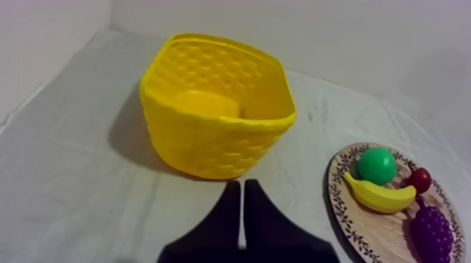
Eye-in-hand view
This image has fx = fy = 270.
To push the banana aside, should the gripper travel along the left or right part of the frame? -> Right.
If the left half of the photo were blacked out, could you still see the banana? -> Yes.
